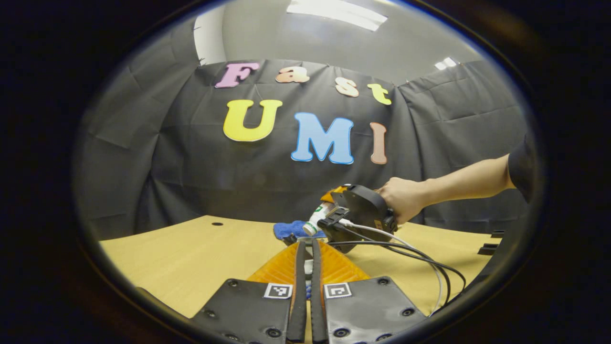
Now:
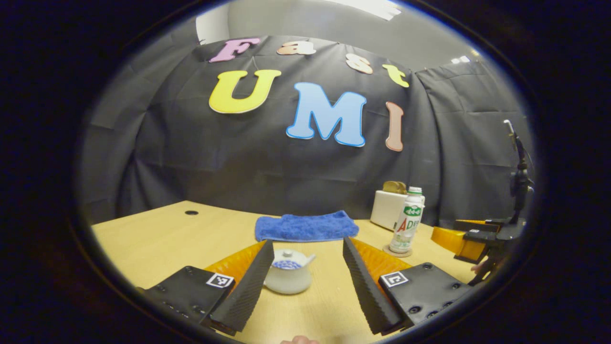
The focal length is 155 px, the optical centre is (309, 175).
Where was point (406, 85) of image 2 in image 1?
[389, 102]
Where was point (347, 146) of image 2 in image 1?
[340, 164]
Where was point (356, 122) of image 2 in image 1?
[345, 144]
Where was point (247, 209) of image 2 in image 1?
[263, 220]
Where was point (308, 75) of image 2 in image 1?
[304, 103]
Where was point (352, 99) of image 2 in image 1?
[341, 124]
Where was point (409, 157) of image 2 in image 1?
[393, 168]
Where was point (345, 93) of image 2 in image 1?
[335, 120]
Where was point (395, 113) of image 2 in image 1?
[378, 132]
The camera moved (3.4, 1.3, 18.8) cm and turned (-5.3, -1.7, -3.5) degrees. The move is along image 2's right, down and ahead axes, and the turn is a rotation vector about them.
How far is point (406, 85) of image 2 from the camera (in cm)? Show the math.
Same point in image 1: (389, 102)
Lens distortion: too large to triangulate
Estimated depth ≈ 79.0 cm
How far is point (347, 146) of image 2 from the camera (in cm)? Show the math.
Same point in image 1: (340, 164)
Lens distortion: small
Corrected for the turn = (340, 164) rotated by (5.3, 1.7, 3.5) degrees = (346, 151)
Disparity in y = 151 - 146 = 5 px, too small to triangulate
Estimated depth ≈ 70.6 cm
